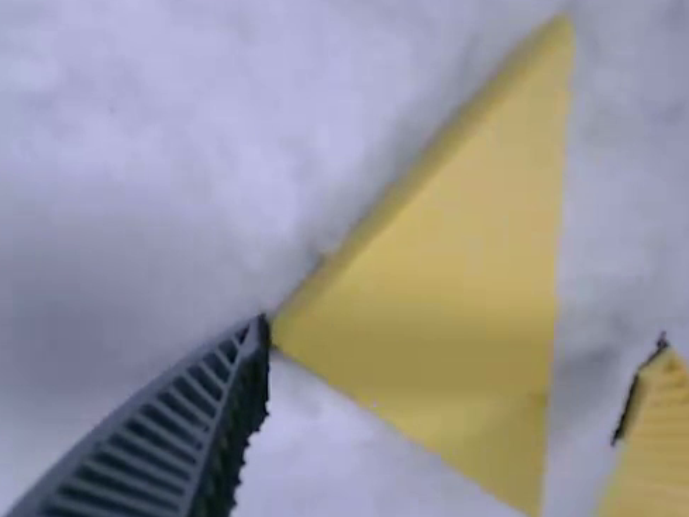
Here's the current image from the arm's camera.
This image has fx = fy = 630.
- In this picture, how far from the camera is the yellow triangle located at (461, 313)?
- The camera is 4.5 inches from the yellow triangle located at (461, 313).
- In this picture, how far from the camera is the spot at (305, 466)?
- The camera is 5.3 inches from the spot at (305, 466).
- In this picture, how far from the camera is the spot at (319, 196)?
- The camera is 4.3 inches from the spot at (319, 196).
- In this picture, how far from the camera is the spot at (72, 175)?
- The camera is 4.1 inches from the spot at (72, 175).
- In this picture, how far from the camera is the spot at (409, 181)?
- The camera is 4.2 inches from the spot at (409, 181).
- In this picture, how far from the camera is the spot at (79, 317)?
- The camera is 4.6 inches from the spot at (79, 317).
